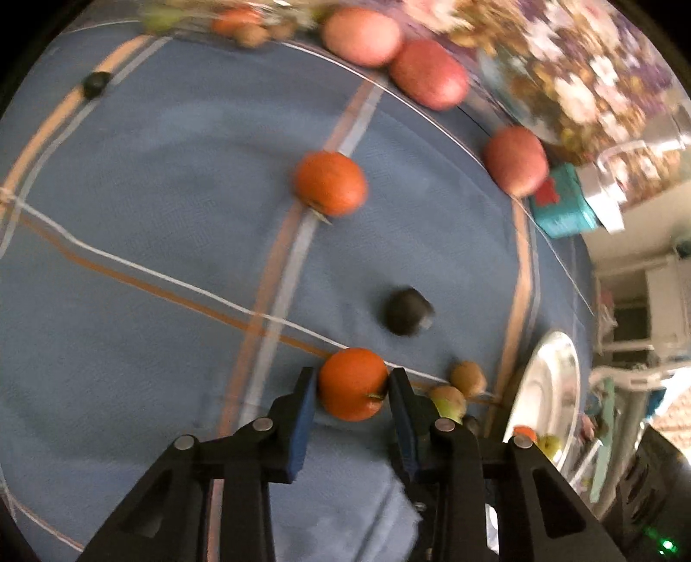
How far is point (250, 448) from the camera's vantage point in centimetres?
6.4

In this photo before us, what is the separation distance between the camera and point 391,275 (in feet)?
0.532

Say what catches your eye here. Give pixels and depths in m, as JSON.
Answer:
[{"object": "blue cloth", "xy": [153, 264], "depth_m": 0.103}, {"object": "orange", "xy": [353, 384], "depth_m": 0.113}]

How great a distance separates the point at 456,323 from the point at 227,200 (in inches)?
6.71

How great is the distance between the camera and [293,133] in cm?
14.1

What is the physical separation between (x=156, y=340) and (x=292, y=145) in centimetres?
13.4

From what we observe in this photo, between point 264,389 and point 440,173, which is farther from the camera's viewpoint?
point 440,173

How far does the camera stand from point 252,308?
0.408 ft

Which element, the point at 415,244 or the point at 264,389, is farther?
the point at 415,244

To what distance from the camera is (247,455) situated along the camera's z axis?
6.1 cm

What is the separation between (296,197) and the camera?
0.458ft

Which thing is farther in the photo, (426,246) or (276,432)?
(426,246)

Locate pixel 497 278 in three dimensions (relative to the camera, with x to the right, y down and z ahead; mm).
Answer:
(132, -23, 210)

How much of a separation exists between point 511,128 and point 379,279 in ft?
0.774

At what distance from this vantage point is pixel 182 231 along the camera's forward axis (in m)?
0.111

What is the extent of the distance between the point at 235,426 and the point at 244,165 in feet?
0.457

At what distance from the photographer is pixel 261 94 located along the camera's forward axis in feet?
0.432

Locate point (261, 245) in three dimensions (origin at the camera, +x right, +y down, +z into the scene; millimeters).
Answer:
(-45, -30, 129)
